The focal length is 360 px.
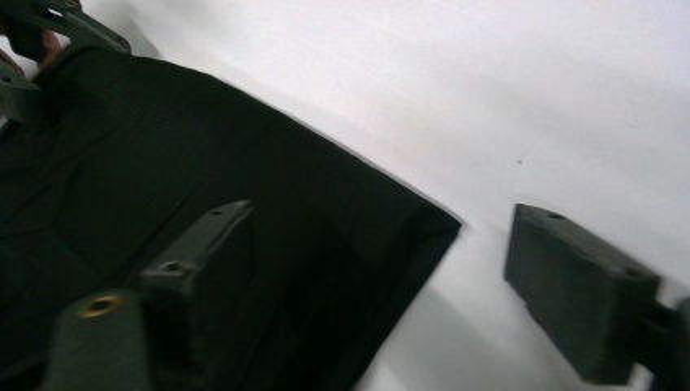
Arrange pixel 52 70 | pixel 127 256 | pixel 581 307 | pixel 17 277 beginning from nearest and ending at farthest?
pixel 581 307 → pixel 127 256 → pixel 17 277 → pixel 52 70

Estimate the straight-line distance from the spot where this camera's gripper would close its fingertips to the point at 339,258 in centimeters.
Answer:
1.8

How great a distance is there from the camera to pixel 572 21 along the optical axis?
0.124 metres

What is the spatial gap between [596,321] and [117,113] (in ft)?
0.694

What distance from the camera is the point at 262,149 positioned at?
144mm

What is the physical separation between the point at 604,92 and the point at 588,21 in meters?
0.030

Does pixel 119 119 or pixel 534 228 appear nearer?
pixel 534 228

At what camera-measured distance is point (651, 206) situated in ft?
0.305

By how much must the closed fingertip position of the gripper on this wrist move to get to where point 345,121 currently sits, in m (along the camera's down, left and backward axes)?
(-0.036, 0.008, -0.030)

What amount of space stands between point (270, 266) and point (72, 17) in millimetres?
205

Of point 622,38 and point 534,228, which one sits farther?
point 622,38

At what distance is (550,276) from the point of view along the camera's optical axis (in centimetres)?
7.3

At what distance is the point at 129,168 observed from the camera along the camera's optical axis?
0.542ft

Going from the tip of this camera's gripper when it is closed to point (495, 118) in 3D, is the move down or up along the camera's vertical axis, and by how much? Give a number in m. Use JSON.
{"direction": "up", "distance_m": 0.033}

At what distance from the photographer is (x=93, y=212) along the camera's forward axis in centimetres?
16.2

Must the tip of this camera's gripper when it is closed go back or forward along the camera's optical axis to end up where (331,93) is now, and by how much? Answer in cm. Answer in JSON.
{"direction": "forward", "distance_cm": 3.9}

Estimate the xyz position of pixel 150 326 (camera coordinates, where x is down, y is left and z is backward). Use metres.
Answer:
(0.023, 0.034, -0.061)

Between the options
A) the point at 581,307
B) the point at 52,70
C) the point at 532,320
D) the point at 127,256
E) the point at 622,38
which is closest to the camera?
the point at 581,307

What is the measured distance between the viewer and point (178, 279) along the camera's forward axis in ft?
0.203

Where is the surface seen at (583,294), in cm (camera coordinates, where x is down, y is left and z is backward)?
(1.8, -4.4, -6.5)

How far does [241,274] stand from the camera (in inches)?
3.45

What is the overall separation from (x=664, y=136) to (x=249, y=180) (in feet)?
0.432

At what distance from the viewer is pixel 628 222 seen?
0.306 feet

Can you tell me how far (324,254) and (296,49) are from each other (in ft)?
0.344

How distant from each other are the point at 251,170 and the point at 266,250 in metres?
0.037

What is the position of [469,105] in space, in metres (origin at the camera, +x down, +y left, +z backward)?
(-0.032, -0.044, -0.125)

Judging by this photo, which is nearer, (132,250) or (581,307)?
(581,307)
